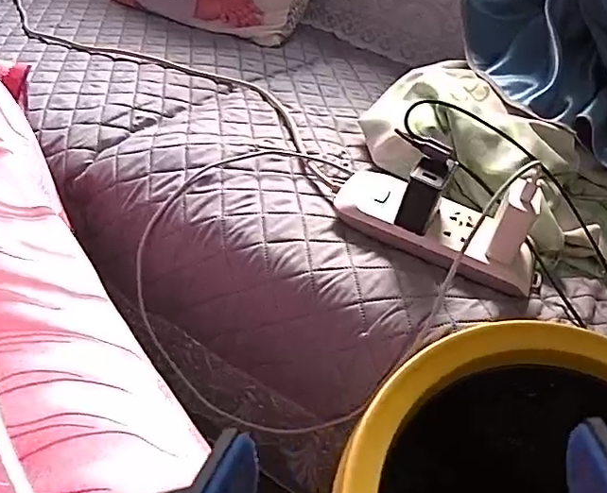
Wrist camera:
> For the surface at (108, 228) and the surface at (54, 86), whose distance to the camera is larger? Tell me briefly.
I think the surface at (54, 86).
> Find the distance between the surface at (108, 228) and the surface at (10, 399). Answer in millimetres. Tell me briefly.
They're about 365 mm apart.
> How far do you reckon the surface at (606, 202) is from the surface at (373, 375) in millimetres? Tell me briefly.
It's about 372 mm.
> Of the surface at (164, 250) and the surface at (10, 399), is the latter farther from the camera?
no
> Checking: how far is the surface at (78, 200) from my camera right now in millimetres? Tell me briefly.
Roughly 582 mm.
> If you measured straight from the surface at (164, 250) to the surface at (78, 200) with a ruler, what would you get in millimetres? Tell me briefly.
I get 127 mm.
